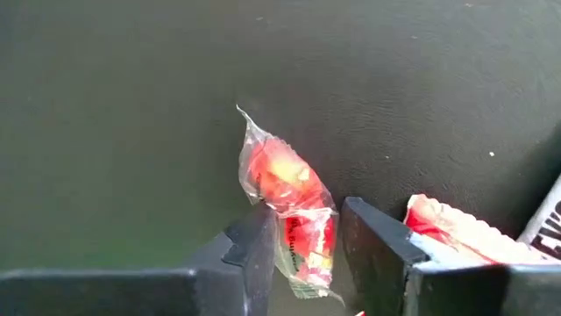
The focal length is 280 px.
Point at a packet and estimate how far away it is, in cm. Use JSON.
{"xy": [279, 180], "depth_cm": 9.2}
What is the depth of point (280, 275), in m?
0.106
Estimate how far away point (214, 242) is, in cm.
6.7
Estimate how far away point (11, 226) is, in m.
0.115
